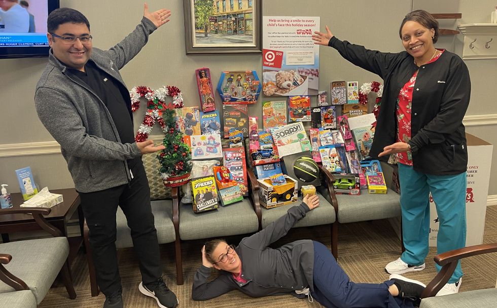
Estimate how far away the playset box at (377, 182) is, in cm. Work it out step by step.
Edges: (376, 171), (376, 193)
Actual span ≈ 17.6 cm
Span in the image = 193 - 171 = 22 px
Focal length ≈ 360 px
Distance = focal length × actual span / span in the image = 360 × 17.6 / 22 = 288.0 cm
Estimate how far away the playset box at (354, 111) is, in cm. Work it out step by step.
Edges: (342, 111), (367, 110)
Actual span ≈ 22.7 cm
Span in the image = √((367 - 342)² + (111 - 110)²) = 25 px
Distance = focal length × actual span / span in the image = 360 × 22.7 / 25 = 326.9 cm
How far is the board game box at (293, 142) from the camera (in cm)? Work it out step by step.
Edges: (274, 143), (307, 134)
Actual span ≈ 28.4 cm
Span in the image = √((307 - 274)² + (143 - 134)²) = 34 px
Distance = focal length × actual span / span in the image = 360 × 28.4 / 34 = 300.7 cm
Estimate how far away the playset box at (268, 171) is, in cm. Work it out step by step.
Edges: (254, 172), (281, 168)
Actual span ≈ 22.7 cm
Span in the image = √((281 - 254)² + (172 - 168)²) = 27 px
Distance = focal length × actual span / span in the image = 360 × 22.7 / 27 = 302.7 cm
